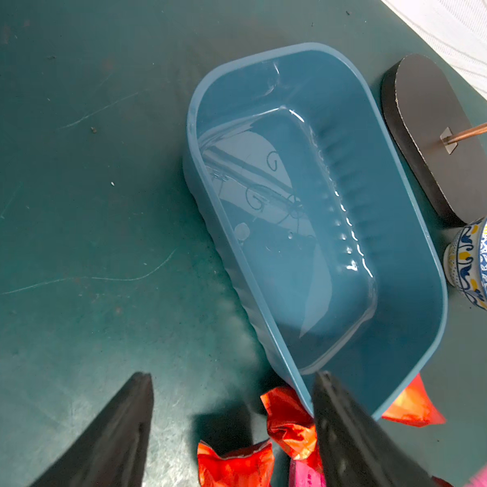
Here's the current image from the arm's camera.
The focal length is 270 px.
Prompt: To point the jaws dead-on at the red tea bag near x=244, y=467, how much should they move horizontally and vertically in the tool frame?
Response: 0.6cm to the right, 12.0cm down

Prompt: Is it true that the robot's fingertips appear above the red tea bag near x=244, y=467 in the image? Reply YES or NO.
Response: YES

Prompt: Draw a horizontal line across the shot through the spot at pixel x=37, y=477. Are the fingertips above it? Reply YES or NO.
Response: YES

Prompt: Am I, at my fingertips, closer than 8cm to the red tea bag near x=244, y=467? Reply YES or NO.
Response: NO

